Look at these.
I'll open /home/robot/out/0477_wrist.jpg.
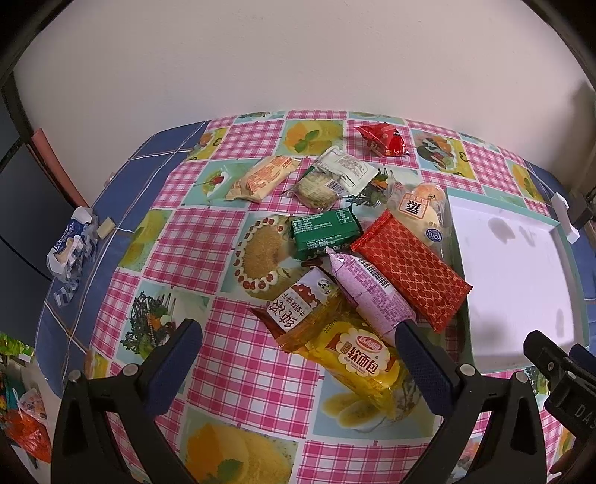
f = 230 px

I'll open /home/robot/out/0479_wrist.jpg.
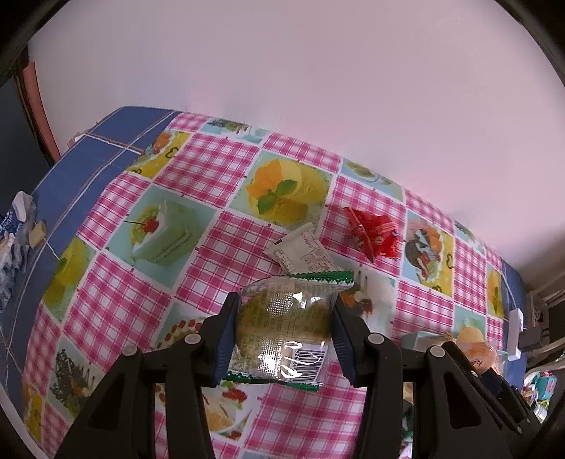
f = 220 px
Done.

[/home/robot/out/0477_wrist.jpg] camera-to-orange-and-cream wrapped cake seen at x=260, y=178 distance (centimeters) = 28.3
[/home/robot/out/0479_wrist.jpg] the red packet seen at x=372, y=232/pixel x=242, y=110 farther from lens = pixel x=242, y=110
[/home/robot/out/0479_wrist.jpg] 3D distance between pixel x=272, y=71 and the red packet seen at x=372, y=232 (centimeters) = 28.1
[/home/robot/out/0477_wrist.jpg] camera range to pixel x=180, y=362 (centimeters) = 7.7
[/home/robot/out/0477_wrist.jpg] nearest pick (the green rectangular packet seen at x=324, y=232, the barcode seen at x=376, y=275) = barcode
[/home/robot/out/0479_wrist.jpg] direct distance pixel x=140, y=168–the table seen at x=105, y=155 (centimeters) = 11.5
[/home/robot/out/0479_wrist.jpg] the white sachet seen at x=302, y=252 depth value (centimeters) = 23.3
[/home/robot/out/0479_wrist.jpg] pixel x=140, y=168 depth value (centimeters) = 27.8
